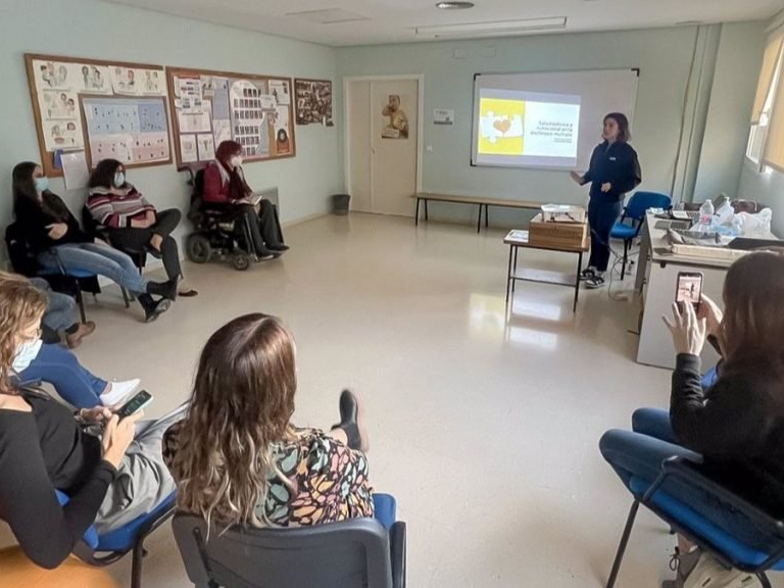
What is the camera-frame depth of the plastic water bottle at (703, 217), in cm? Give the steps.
Edges: (707, 199), (701, 231)
Real span across the line of sight ~ 22.1 cm
Span in pixels = sqrt((707 - 701)**2 + (231 - 199)**2) = 33 px
Focal length ~ 540 px
Distance from the camera = focal length * real span / span in pixels = 540 * 22.1 / 33 = 361.6 cm
